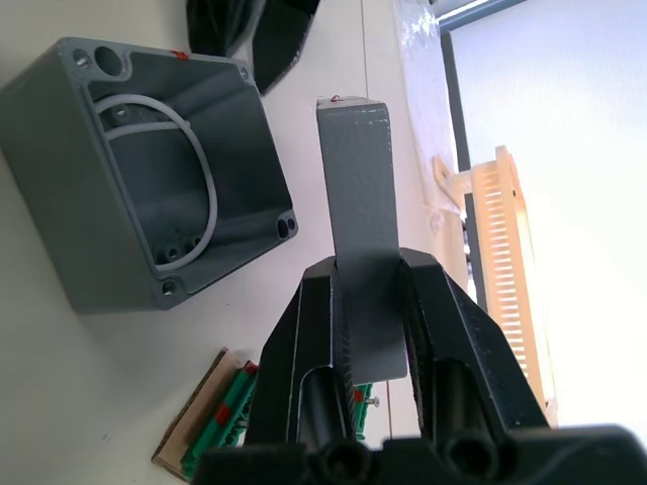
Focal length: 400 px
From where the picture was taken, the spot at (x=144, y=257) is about 3.8 in away.
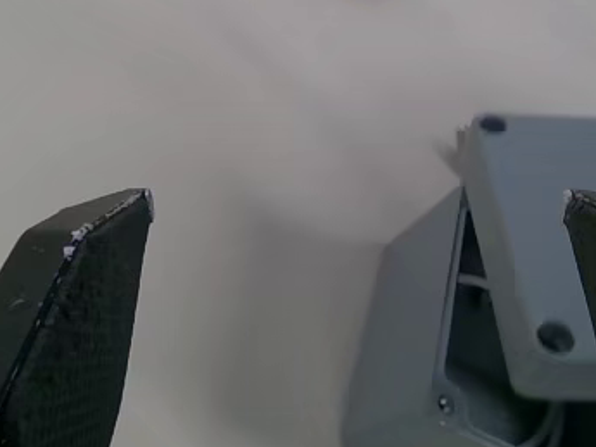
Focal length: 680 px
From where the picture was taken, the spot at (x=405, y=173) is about 9.5 in away.
